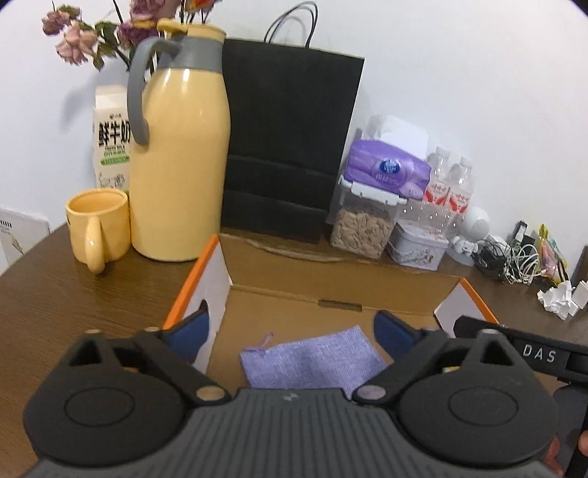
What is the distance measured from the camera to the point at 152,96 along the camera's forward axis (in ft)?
0.844

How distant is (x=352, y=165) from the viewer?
1.366 feet

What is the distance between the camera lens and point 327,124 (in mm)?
399

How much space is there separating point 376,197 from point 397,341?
33.5 cm

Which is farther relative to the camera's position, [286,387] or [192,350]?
[286,387]

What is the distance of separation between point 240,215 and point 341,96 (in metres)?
0.264

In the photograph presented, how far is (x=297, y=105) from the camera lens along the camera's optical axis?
1.284 ft

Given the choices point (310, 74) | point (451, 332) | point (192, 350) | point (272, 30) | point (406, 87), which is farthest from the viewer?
point (406, 87)

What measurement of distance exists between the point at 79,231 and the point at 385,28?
2.067 ft

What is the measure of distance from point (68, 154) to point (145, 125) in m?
0.525

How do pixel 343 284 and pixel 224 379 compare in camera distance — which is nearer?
pixel 224 379

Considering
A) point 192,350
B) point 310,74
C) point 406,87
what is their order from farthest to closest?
point 406,87 > point 310,74 > point 192,350

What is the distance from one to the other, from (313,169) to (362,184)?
0.274 feet

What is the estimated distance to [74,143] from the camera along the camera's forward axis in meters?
0.510

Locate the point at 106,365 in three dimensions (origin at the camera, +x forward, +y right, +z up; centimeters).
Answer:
(6.2, -5.5, -3.5)

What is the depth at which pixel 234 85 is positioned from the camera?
1.257 feet

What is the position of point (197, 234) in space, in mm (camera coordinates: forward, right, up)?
(359, -128, 17)

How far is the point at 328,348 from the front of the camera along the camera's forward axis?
0.271 meters

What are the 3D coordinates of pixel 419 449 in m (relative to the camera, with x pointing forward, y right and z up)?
(0.039, 0.025, -0.040)

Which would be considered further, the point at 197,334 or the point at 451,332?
the point at 451,332

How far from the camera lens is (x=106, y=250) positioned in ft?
0.999

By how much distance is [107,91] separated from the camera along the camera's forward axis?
324 mm

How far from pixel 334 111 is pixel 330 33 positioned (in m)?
0.205
